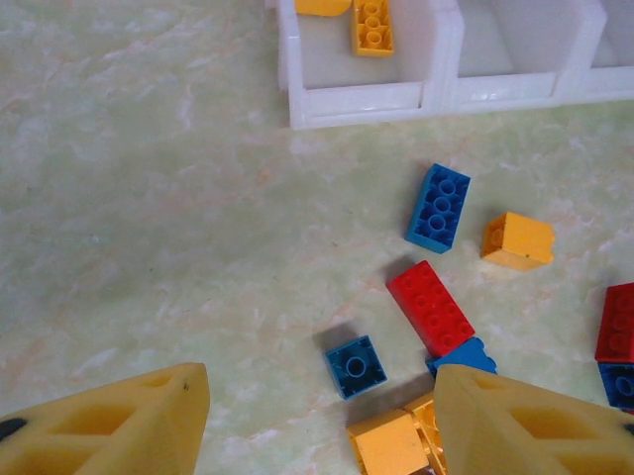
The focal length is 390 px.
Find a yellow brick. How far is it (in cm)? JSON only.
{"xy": [518, 241], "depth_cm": 29.0}
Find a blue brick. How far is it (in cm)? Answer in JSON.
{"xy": [434, 222], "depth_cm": 30.2}
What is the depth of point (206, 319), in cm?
27.7
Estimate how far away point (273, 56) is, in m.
0.35
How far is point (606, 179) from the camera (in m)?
0.35
